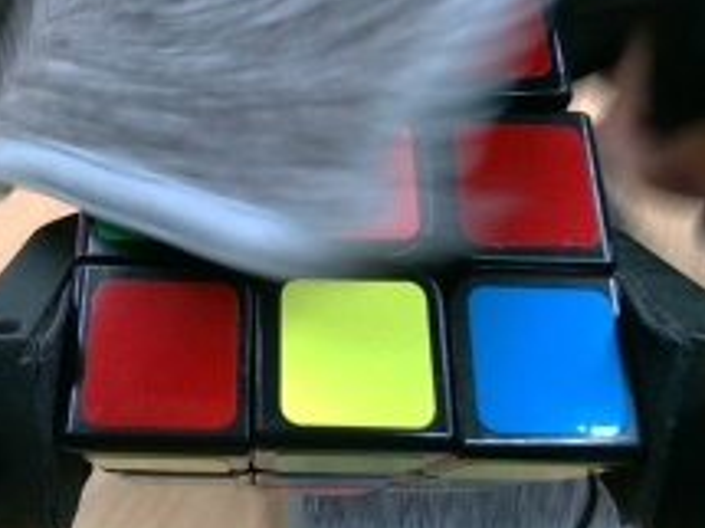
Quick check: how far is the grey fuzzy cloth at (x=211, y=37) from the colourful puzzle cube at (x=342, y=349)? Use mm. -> 39
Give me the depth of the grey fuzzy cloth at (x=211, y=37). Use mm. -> 79
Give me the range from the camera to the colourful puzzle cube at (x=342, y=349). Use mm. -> 83
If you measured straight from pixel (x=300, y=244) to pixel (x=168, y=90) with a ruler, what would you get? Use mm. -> 23
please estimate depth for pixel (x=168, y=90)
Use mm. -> 79
